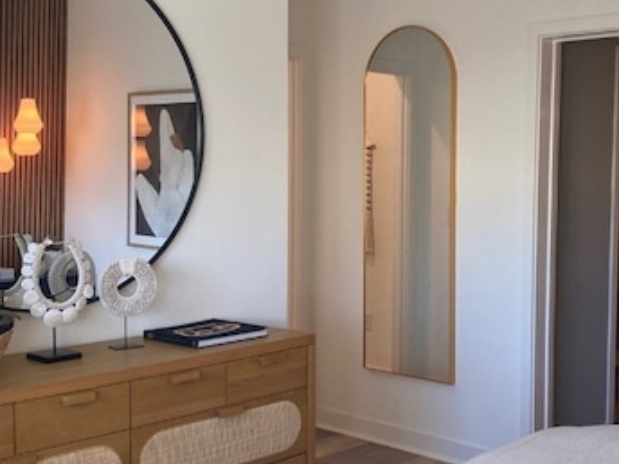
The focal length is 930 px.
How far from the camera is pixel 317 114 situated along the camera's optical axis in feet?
16.0

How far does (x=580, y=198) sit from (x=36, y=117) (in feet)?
8.65

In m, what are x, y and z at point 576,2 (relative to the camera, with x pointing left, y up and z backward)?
(-1.13, 0.97, -3.84)

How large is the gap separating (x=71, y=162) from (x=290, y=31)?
2.05 meters

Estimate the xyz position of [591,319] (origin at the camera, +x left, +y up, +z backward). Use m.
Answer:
(-1.42, -0.44, -4.59)

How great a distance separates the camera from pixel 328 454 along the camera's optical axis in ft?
14.9

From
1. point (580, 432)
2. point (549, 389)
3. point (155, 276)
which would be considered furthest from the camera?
point (549, 389)

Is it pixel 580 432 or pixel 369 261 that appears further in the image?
pixel 369 261

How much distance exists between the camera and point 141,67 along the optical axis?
10.7 ft

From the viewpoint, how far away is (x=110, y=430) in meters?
2.77

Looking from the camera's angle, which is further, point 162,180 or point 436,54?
point 436,54

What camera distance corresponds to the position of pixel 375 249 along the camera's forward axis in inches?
185

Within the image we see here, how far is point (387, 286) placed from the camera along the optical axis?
15.3ft

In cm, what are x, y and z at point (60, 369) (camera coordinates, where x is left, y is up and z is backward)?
(71, -40, -279)

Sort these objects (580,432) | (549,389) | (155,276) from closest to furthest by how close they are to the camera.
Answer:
(580,432)
(155,276)
(549,389)

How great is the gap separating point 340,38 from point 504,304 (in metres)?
1.62

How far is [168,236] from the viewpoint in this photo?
335 centimetres

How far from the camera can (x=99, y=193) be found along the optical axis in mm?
3174

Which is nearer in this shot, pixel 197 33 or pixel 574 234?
pixel 197 33

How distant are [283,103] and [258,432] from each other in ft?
4.28

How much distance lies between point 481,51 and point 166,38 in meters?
1.54

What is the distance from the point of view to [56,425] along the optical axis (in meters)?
2.64

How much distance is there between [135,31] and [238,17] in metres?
0.46
